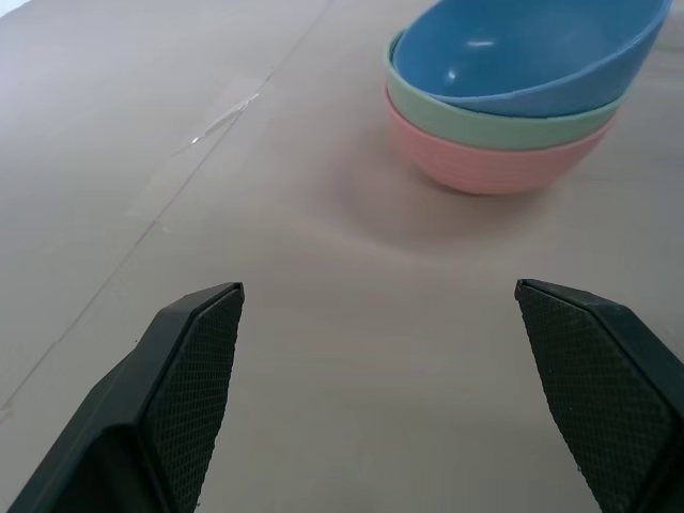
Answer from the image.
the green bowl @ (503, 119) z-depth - 20.1 centimetres
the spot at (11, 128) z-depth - 38.4 centimetres
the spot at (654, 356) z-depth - 6.4 centimetres
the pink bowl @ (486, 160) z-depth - 22.2 centimetres
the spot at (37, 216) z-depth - 30.3 centimetres
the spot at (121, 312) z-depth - 24.3 centimetres
